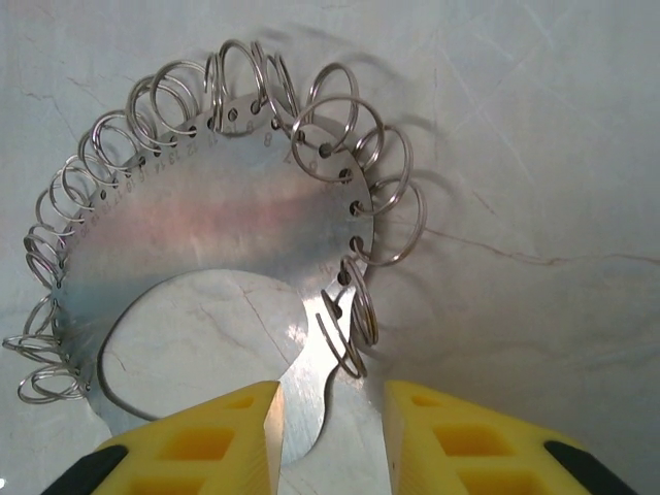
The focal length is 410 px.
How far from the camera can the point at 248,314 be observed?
0.421 ft

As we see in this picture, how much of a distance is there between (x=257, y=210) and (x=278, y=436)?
6.6 centimetres

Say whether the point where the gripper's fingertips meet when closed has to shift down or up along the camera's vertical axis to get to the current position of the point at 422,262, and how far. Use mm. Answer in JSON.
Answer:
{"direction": "up", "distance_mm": 32}

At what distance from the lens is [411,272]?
100 mm

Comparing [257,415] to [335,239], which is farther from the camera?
[335,239]

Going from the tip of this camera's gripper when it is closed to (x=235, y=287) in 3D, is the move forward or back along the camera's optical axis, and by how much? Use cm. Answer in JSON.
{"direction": "forward", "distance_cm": 3.8}

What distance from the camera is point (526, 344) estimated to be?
0.086 m

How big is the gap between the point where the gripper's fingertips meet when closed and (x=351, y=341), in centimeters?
2.0

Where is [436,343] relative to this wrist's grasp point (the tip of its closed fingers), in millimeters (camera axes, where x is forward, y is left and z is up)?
(4, -25, 12)

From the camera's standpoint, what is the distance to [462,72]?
0.306 feet

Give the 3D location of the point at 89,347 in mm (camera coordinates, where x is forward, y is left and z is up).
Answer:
(177, 104, -43)

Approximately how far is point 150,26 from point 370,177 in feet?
0.377

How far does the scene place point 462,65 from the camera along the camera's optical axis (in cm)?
9.3

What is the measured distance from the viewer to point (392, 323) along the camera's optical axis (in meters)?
0.103

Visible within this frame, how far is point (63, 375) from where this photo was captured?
0.191 metres

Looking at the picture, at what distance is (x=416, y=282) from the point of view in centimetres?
9.9

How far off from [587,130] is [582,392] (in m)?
0.053

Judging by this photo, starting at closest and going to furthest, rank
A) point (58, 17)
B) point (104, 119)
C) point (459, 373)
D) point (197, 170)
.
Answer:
point (459, 373) → point (197, 170) → point (104, 119) → point (58, 17)

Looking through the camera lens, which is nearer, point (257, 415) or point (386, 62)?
point (257, 415)

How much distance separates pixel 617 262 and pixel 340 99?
75 mm

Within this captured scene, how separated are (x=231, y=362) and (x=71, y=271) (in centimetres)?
10.5

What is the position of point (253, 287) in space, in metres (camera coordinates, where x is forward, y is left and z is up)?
(0.127, 0.023, -0.012)

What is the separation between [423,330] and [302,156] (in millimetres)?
59

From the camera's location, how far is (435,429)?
7.0 centimetres

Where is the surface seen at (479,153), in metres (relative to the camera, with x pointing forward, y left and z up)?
(0.091, -0.035, 0.022)

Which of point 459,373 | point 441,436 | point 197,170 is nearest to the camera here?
point 441,436

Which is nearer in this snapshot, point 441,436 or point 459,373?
point 441,436
